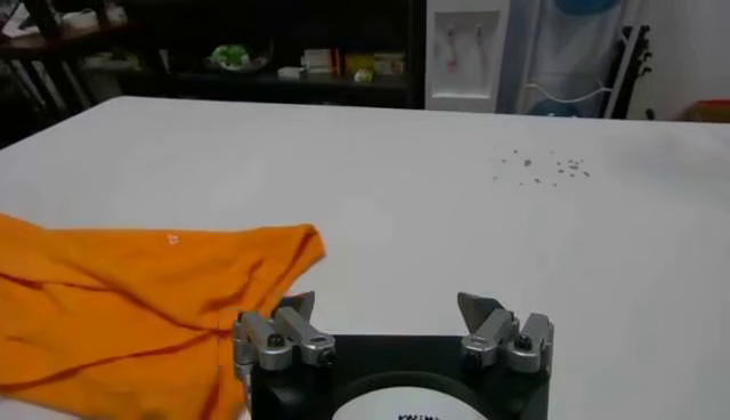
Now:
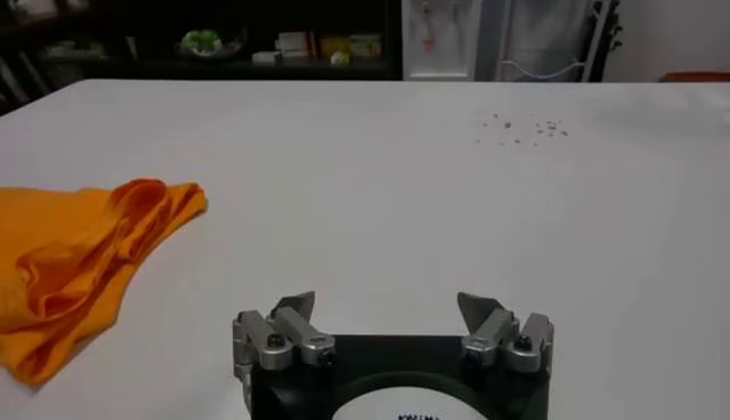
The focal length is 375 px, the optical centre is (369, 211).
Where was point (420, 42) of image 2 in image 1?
[443, 64]
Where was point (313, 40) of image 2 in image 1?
[337, 57]
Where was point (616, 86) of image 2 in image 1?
[639, 123]
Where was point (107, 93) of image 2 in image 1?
[138, 110]
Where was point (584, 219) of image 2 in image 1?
[602, 270]
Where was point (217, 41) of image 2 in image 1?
[244, 56]
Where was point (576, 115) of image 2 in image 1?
[598, 155]
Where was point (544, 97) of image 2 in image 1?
[566, 133]
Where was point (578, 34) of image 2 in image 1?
[605, 59]
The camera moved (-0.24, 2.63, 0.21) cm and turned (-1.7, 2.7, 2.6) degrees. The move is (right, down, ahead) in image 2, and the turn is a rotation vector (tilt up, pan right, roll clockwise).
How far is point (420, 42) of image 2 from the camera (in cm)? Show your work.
Match in image 1: (443, 64)
Lens distortion: small
Corrected for the turn = (443, 64) rotated by (1.7, -2.7, -2.6) degrees = (419, 49)
Shift in y = 49 − 42 = 7 px, too small to triangulate
Depth ≈ 150.9 cm
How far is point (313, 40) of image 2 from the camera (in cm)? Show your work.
Match in image 1: (337, 57)
Lens distortion: small
Corrected for the turn = (337, 57) rotated by (1.7, -2.7, -2.6) degrees = (311, 45)
Shift in y = 45 − 40 = 5 px, too small to triangulate
Depth ≈ 185.9 cm
